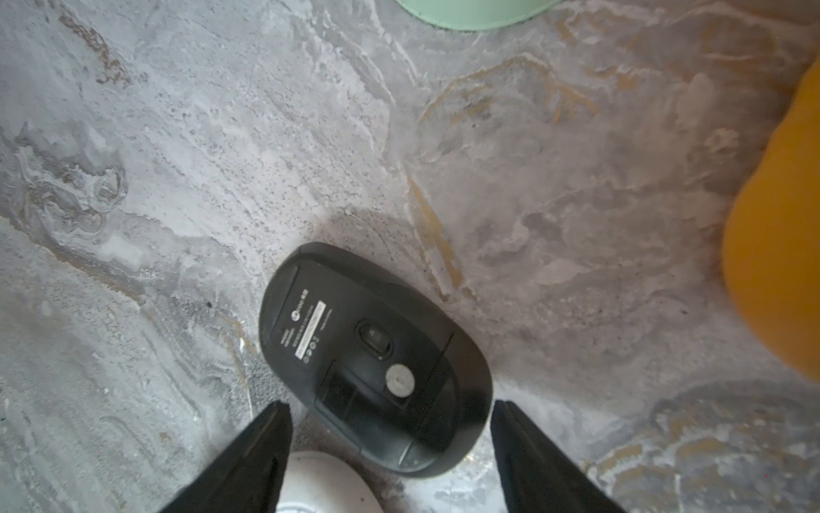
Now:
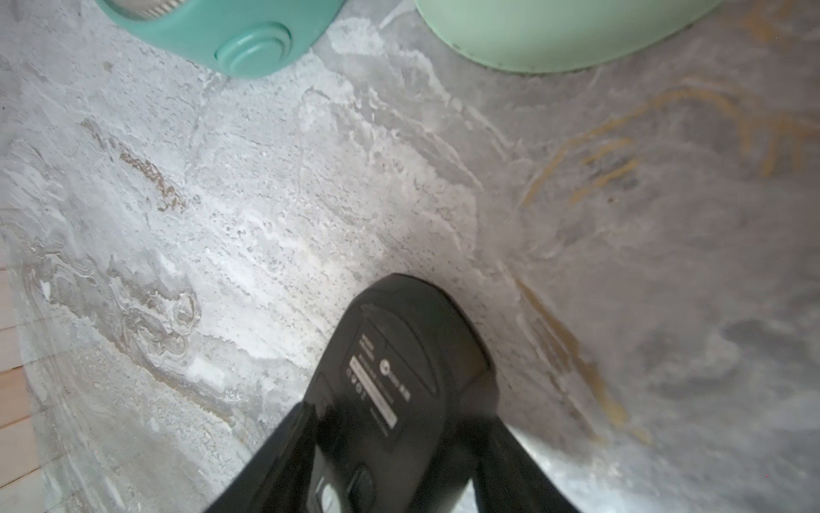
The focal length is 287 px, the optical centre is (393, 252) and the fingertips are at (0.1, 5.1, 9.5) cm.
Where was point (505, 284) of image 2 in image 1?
[400, 179]
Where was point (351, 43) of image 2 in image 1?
out of view
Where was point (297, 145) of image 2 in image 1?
[255, 44]
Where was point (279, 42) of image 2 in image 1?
out of view
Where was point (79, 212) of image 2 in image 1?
out of view
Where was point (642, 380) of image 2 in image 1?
[475, 253]
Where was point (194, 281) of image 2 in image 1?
[126, 157]
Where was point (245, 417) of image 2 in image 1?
[158, 295]
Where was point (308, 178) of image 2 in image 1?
[260, 75]
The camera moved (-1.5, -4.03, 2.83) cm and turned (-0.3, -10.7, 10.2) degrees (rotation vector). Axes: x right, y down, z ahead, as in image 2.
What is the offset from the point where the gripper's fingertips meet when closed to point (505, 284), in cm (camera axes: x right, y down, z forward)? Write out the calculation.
In image 1: (400, 179)
Lens distortion: small, but non-square pixels can throw off triangulation
Estimated depth ≈ 9.0 cm
Right of the camera = (x - centre x) · depth / focal length = (505 - 393) · 9.0 / 287 = 3.5 cm
Down from the camera = (y - centre y) · depth / focal length = (284 - 252) · 9.0 / 287 = 1.0 cm
From the fingertips = (right, down, depth) - fingertips = (3.5, 1.0, 9.0) - (0.1, 5.1, 9.5) = (3.4, -4.1, -0.5) cm
If I closed now, would that point be between the fingertips? no
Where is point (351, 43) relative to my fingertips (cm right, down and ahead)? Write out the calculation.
In image 1: out of view, so can't triangulate
Estimated depth ≈ 10.2 cm
Right of the camera ≈ -1.5 cm
Down from the camera ≈ -6.9 cm
From the fingertips = (right, down, depth) - fingertips = (-1.5, -6.9, 10.2) - (0.1, 5.1, 9.5) = (-1.6, -12.0, 0.7) cm
If I closed now, would that point be between the fingertips? no
